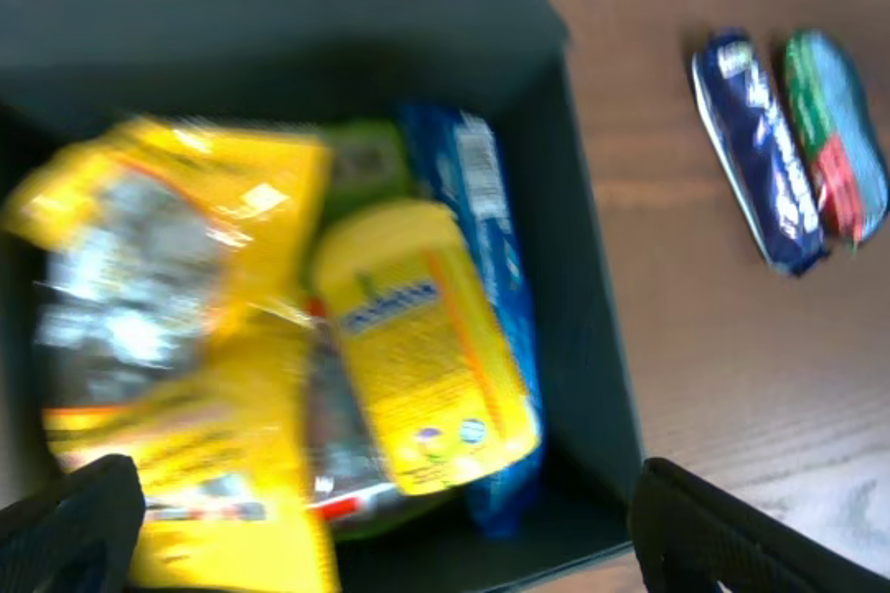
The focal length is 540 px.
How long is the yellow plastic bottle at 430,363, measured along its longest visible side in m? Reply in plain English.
Along its longest axis, the yellow plastic bottle at 430,363 measures 0.091 metres.
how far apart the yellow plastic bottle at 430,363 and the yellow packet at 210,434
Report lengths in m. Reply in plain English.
distance from the yellow plastic bottle at 430,363 to the yellow packet at 210,434 is roughly 0.067 metres
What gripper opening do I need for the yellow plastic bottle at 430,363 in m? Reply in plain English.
The real-world width of the yellow plastic bottle at 430,363 is close to 0.049 metres.
